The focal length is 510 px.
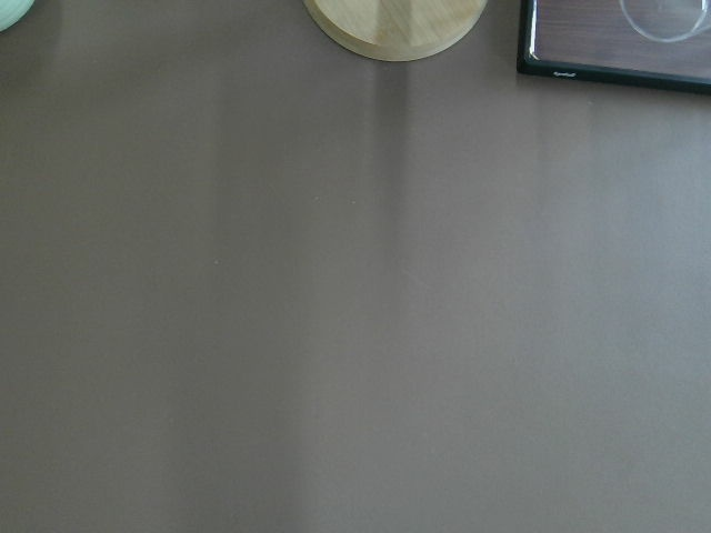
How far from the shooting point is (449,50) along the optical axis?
391 mm

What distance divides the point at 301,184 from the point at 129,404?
0.201 meters

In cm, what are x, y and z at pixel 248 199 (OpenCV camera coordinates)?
(-8.0, -4.8, 37.9)

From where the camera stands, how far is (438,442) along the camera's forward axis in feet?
1.207

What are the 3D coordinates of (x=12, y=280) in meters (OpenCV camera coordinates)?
(-0.249, 0.011, 0.371)

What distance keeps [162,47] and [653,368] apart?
1.428ft

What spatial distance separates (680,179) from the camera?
0.386 meters

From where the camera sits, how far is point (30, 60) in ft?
1.261

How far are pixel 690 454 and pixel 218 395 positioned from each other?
34.3cm

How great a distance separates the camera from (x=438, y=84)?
0.389m

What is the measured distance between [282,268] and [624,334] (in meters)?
0.255

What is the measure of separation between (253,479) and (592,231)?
30.5 cm

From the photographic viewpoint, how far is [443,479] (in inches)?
14.41

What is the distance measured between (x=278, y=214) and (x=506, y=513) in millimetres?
270

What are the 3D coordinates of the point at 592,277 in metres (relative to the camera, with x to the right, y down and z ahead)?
(0.174, 0.009, 0.379)

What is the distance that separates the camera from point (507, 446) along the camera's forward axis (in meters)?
0.368

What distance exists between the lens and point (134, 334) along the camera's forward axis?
37.0 cm

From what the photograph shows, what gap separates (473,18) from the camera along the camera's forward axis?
387 millimetres
